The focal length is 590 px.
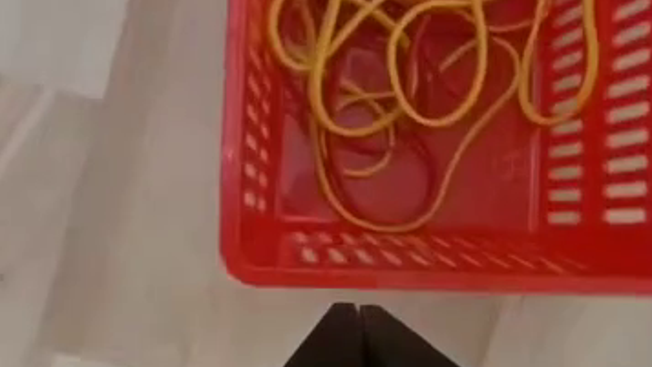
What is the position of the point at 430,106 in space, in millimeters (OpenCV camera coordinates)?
(33, -24, 196)

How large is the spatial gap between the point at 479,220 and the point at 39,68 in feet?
0.483

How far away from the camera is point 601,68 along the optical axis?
178 millimetres

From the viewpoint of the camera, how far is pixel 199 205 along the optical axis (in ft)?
0.611

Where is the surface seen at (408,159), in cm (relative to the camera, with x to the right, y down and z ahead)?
(2.6, -0.7, 19.4)

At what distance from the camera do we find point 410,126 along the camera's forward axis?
0.637 feet

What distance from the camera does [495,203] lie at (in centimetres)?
19.6

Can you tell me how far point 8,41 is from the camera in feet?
0.600

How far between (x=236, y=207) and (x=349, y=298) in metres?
0.074

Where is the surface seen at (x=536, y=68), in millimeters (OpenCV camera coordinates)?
(69, -37, 200)

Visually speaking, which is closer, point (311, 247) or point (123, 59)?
point (311, 247)

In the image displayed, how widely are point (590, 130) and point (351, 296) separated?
0.088m

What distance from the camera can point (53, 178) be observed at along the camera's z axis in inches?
7.13

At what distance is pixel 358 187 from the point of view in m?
0.190

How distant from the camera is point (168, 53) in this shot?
0.620ft

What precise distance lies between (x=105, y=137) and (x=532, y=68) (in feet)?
0.456

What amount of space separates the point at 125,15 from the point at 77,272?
8.2 cm

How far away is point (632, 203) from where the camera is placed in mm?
161

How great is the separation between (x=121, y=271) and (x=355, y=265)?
8.2 cm
